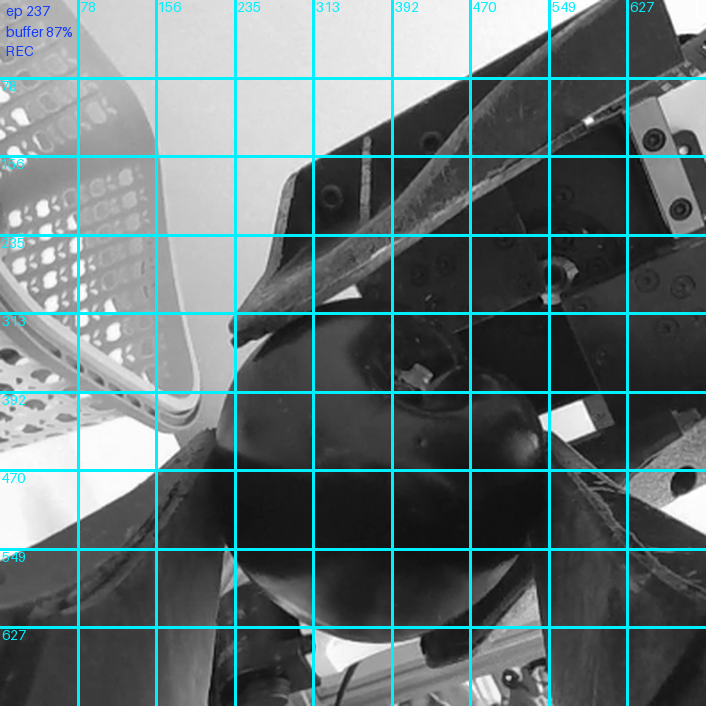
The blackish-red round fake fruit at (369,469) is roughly 60 mm across.
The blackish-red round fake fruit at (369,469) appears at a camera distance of 109 mm.
